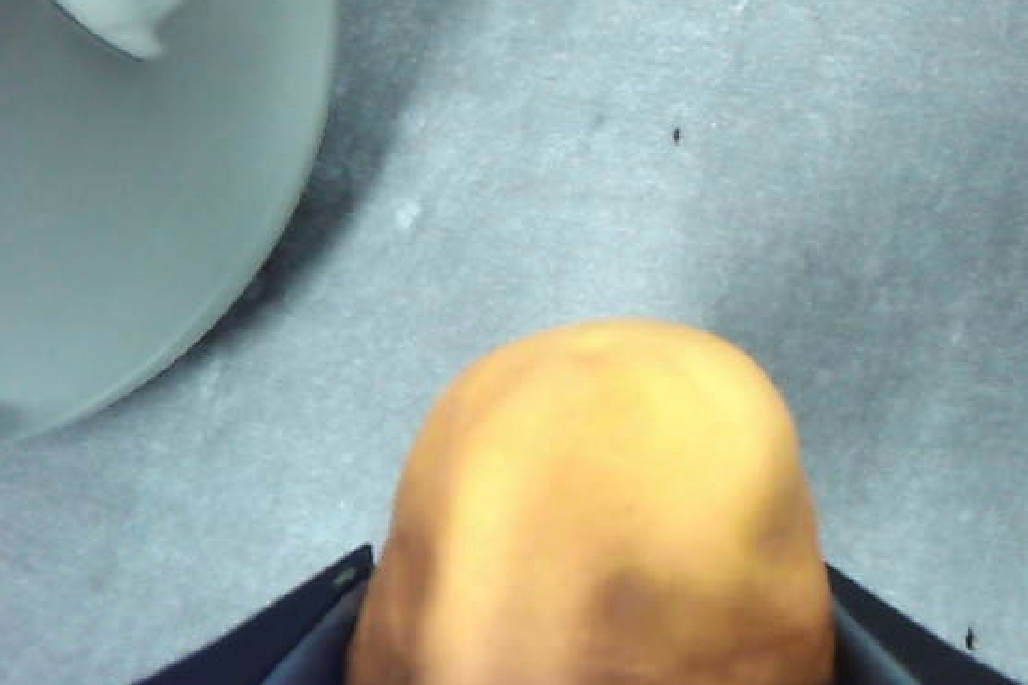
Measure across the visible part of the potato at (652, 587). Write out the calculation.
Actual size ~ 5.6 cm
Edges: (368, 587), (829, 587)
Size in the image = 829 - 368 = 461 px
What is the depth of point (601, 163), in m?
0.258
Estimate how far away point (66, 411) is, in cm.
23.2
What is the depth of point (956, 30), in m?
0.245
